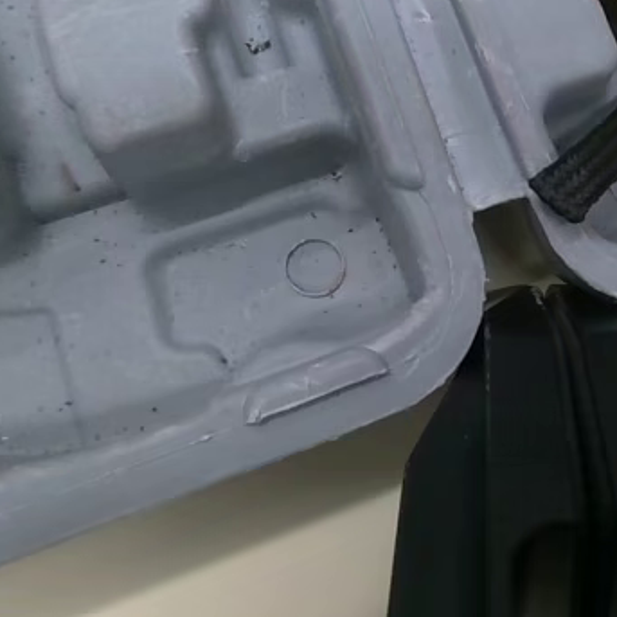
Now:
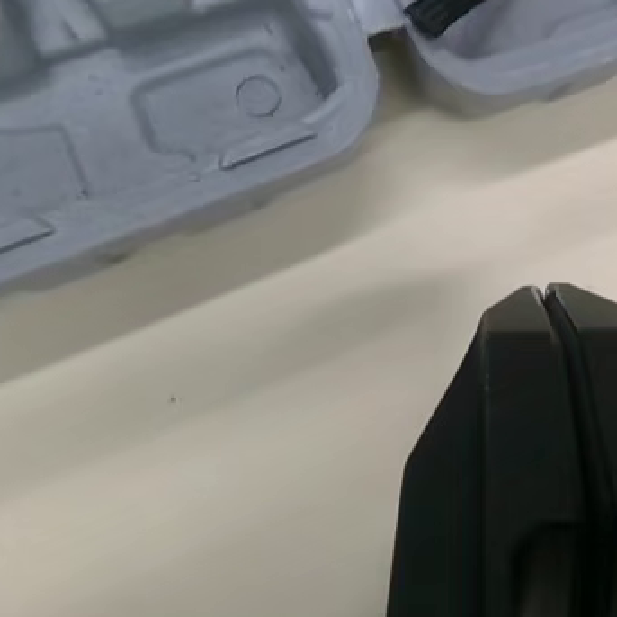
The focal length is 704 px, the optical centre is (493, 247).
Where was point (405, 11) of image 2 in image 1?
[531, 181]
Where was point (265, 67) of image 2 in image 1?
[327, 227]
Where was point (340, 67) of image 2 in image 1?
[430, 261]
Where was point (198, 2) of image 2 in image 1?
[241, 146]
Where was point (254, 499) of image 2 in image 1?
out of view
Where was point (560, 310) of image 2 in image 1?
on the gripper
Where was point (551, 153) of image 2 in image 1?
out of view
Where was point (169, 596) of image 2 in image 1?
out of view
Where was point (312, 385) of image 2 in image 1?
out of view
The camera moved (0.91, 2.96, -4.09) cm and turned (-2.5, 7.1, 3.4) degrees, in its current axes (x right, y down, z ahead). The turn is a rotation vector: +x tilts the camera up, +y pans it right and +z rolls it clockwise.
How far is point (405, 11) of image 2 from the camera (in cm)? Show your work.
Same point in image 1: (531, 181)
Lens distortion: small
Without the rotation = (531, 181) rotated by (2.5, -7.1, -3.4) degrees = (439, 150)
Disparity in y = 150 - 11 = 139 px
Pixels from centre = 150 - 247 = -97 px
Depth = (focal length * move down - pixels from centre * move ahead) / disparity = (704 * 2.96 - (-97) * (-4.09)) / 139 = (2083.84 - 396.73) / 139 = 1687.11 / 139 = 12.1 cm
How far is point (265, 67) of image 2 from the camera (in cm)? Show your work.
Same point in image 1: (327, 227)
Lens distortion: small
Without the rotation = (327, 227) rotated by (2.5, -7.1, -3.4) degrees = (229, 208)
Disparity in y = 208 - 67 = 141 px
Pixels from centre = 208 - 247 = -39 px
Depth = (focal length * move down - pixels from centre * move ahead) / disparity = (704 * 2.96 - (-39) * (-4.09)) / 141 = (2083.84 - 159.51) / 141 = 1924.33 / 141 = 13.6 cm
